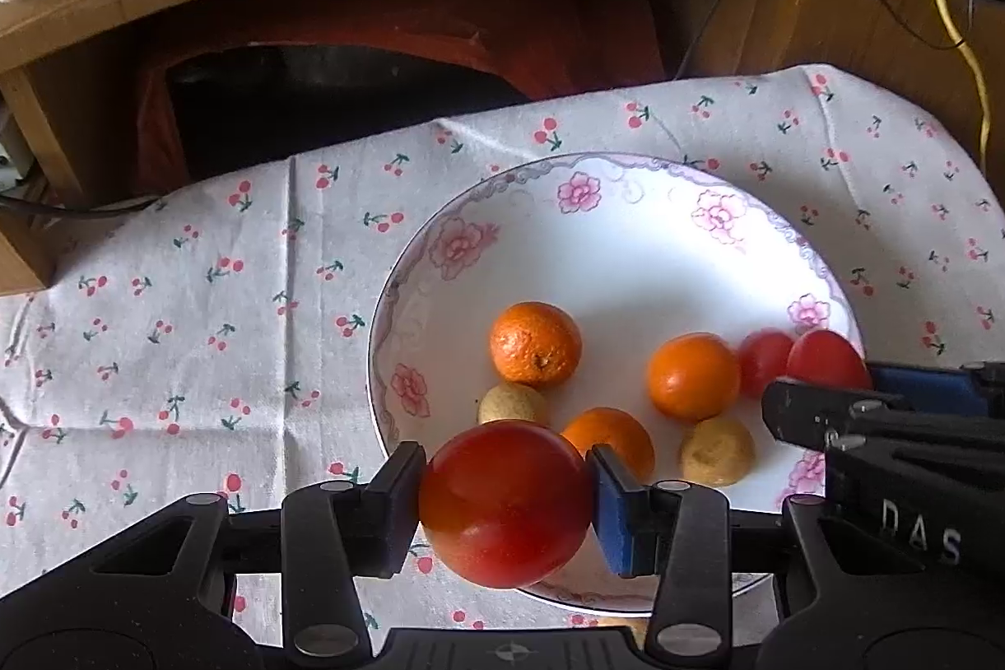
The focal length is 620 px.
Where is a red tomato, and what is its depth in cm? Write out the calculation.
Pixel: (505, 501)
Edges: (427, 535), (586, 471)
Span in the image = sqrt((586 - 427)**2 + (535 - 471)**2) = 171 px
True span ~ 3.7 cm
Depth = focal length * true span / span in the image = 620 * 3.7 / 171 = 13.4 cm
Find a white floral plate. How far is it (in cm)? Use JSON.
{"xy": [647, 248], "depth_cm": 26.3}
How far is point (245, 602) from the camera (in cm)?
19.2
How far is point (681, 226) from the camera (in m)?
0.261
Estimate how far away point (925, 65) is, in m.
0.308
